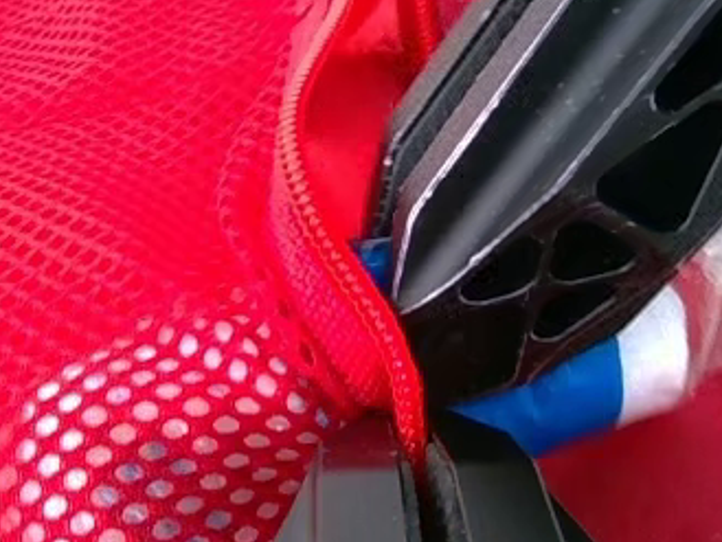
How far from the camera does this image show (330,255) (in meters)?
0.095

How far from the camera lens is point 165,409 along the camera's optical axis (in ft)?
0.324

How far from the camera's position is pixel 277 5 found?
0.480 feet

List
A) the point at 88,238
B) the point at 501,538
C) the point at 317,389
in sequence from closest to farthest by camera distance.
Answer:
the point at 501,538, the point at 317,389, the point at 88,238

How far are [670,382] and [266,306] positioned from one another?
0.049 meters

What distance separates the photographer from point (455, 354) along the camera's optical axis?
91 millimetres

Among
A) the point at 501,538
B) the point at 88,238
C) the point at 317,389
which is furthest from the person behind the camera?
the point at 88,238

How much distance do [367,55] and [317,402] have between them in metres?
0.053

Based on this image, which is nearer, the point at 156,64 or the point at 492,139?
the point at 492,139

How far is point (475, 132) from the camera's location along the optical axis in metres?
0.081

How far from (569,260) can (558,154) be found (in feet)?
0.042

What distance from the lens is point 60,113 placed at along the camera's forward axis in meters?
0.146

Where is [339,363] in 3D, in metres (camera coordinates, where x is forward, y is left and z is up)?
(0.094, 0.002, -0.010)

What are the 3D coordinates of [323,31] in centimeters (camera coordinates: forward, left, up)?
(12.4, 0.5, 3.3)

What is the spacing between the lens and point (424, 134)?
0.096 metres

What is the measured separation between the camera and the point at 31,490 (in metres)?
0.096

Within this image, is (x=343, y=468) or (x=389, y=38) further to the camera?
(x=389, y=38)

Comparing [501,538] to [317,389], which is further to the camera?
[317,389]

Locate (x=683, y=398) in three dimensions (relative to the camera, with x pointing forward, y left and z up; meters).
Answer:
(0.110, -0.041, -0.016)

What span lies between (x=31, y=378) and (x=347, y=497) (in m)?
0.057

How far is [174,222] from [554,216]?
6.3 centimetres

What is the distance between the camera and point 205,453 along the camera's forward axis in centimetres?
9.6

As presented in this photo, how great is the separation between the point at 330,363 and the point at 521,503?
0.108 feet
